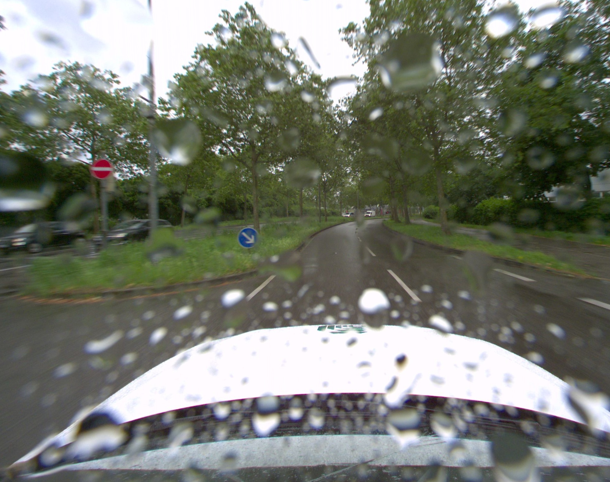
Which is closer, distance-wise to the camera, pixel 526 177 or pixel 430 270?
pixel 430 270

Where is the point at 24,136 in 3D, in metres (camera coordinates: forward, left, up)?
(20.09, 17.27, 6.55)

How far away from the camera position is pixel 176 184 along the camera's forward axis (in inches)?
1493

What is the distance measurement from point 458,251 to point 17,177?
30394mm

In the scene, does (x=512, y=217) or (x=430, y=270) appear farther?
(x=512, y=217)

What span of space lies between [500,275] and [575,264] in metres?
3.05

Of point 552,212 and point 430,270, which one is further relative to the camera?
point 552,212

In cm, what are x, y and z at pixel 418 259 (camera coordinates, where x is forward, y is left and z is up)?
(980, -390, -61)

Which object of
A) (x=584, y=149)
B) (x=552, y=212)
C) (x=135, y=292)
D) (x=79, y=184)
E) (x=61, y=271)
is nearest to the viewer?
(x=135, y=292)

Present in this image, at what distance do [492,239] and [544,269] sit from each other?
296 inches

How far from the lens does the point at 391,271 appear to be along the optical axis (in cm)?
765

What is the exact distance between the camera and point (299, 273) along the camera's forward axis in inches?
355

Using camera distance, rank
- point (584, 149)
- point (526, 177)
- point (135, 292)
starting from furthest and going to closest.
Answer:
point (526, 177) > point (584, 149) > point (135, 292)

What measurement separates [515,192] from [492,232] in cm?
668

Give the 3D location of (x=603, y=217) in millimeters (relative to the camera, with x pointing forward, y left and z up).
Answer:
(14502, -16369, 1192)

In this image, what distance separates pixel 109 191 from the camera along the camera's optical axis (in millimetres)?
30255

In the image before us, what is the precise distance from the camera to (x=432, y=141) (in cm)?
1541

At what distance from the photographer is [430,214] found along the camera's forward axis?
63033mm

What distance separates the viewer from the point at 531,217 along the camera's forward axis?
22.1m

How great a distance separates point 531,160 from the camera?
662 inches

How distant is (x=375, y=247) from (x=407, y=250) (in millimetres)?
1615

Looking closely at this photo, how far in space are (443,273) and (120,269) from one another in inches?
308

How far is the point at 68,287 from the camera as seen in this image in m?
6.91
